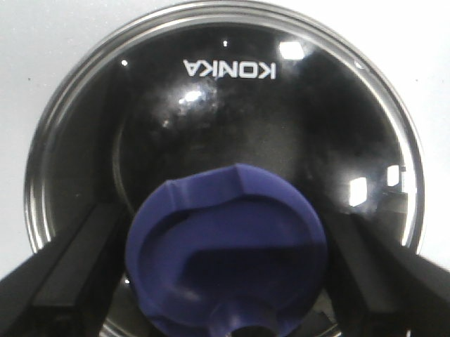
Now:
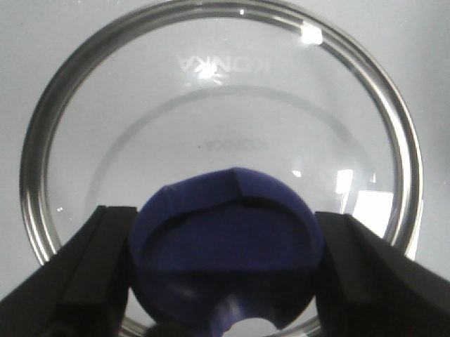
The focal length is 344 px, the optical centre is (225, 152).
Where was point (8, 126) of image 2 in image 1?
out of view
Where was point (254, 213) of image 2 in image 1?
moved
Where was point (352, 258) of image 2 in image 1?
on the gripper
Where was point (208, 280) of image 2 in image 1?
moved
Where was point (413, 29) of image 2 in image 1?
[33, 108]
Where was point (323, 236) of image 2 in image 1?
on the gripper
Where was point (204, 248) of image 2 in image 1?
moved
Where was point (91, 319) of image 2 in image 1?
on the gripper
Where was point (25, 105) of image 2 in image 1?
out of view
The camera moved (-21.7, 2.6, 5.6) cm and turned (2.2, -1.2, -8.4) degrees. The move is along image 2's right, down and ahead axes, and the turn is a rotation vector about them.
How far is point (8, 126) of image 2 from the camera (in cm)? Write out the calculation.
In image 1: out of view, so can't triangulate
Estimated depth ≈ 19.6 cm
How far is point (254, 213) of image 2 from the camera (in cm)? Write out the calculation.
In image 1: it moved, so can't triangulate
Estimated depth ≈ 8.6 cm
